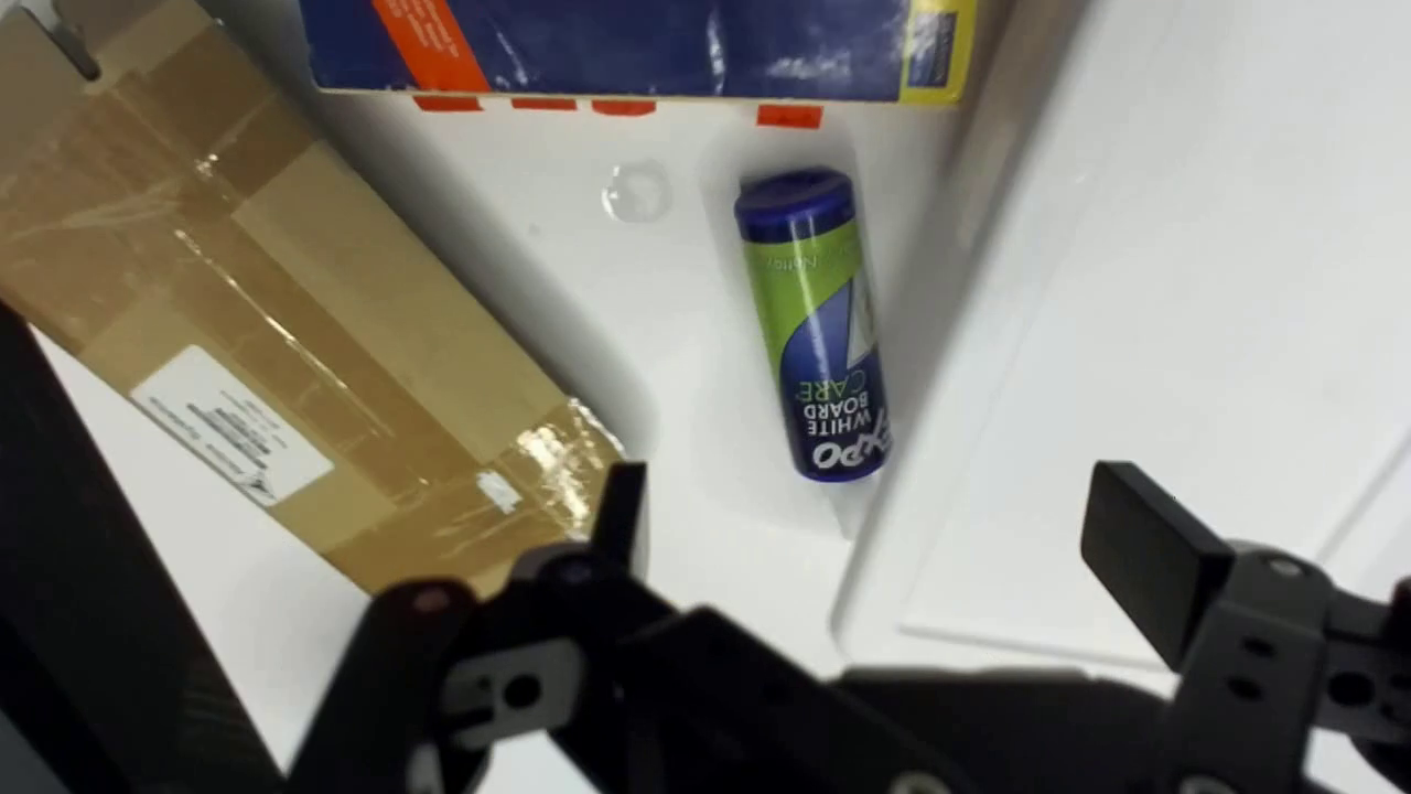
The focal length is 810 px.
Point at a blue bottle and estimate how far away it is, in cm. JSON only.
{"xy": [817, 330], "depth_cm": 36.3}
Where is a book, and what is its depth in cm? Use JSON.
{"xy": [660, 44], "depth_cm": 29.6}
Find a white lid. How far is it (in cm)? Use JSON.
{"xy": [1158, 309], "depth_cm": 26.8}
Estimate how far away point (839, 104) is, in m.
0.349
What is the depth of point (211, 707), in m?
1.634
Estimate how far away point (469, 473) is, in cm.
36.5
